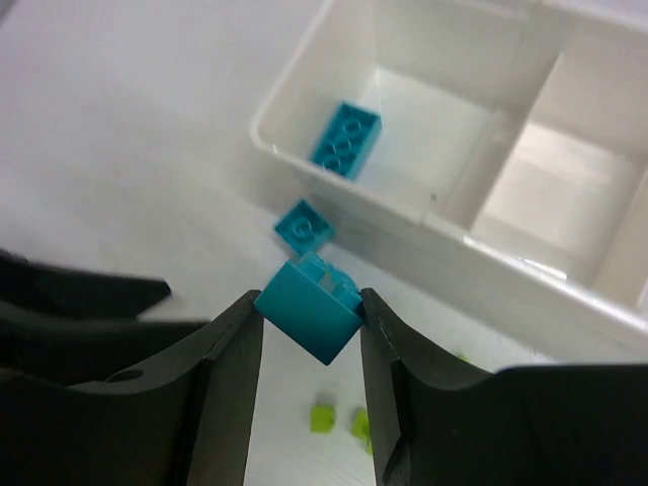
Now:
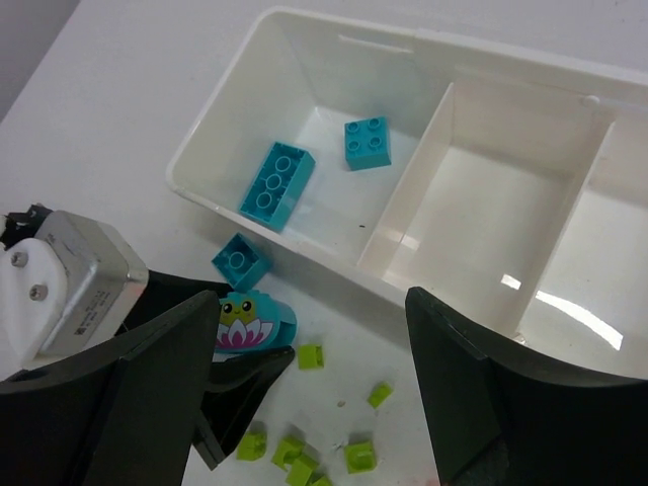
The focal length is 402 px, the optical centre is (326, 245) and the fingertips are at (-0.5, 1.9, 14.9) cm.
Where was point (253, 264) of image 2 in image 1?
[319, 232]
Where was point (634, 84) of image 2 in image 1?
out of view
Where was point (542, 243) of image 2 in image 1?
[621, 222]
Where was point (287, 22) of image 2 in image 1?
out of view
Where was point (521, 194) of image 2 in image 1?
[600, 175]
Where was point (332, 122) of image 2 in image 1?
[394, 85]
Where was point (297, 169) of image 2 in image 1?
[369, 134]
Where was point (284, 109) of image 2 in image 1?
[352, 67]
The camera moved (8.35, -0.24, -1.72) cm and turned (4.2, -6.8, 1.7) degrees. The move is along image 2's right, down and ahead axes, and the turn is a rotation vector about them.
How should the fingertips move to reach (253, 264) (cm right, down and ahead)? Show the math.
Same point in image 1: (319, 232)
Lens distortion: small
Without the rotation = (319, 232) rotated by (-4.2, 6.8, -1.7) degrees = (367, 261)
Parallax in x = 367 - 253 = 114 px
Pixels from centre = 367 - 326 = 41 px
Depth = (focal length * move right - pixels from centre * move ahead) / parallax = (402 * 8.35 - 41 * (-1.72)) / 114 = (3356.7 - (-70.52)) / 114 = 3427.22 / 114 = 30.1 cm
Right of the camera = (x - centre x) * depth / focal length = (253 - 326) * 30.1 / 402 = -5.5 cm
Down from the camera = (y - centre y) * depth / focal length = (264 - 245) * 30.1 / 402 = 1.4 cm
Offset = (right, down, depth) - fingertips = (-5.5, 1.4, 30.1) - (-0.5, 1.9, 14.9) = (-5.0, -0.5, 15.2) cm
If I closed now, would that point be between the fingertips? no
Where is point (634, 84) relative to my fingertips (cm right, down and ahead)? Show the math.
Same point in image 1: out of view, so can't triangulate
Depth ~ 17.6 cm
Right of the camera ~ 13.7 cm
Down from the camera ~ -7.2 cm
Offset = (right, down, depth) - fingertips = (13.7, -7.2, 17.6) - (-0.5, 1.9, 14.9) = (14.2, -9.1, 2.7) cm
If I closed now, would that point be between the fingertips? no
